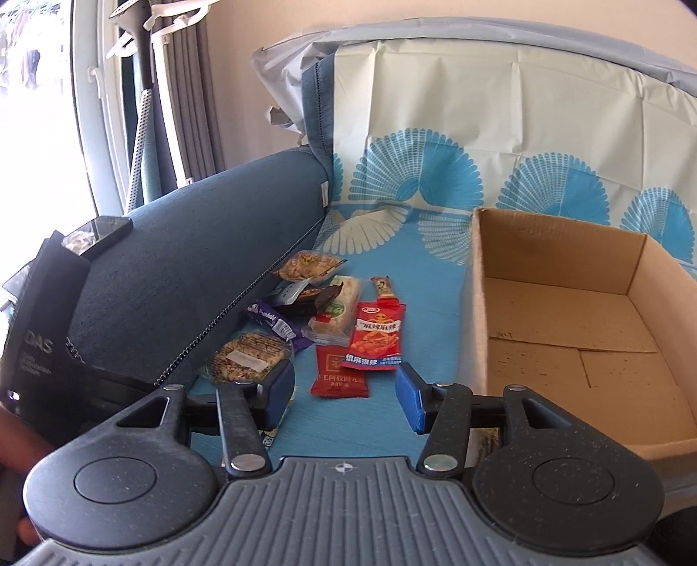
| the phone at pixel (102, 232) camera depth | 272 millimeters. |
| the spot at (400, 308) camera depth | 426 millimeters. |
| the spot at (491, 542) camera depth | 35 millimeters. |
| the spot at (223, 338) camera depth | 389 millimeters. |
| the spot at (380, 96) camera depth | 576 millimeters. |
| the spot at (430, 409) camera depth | 90 millimeters. |
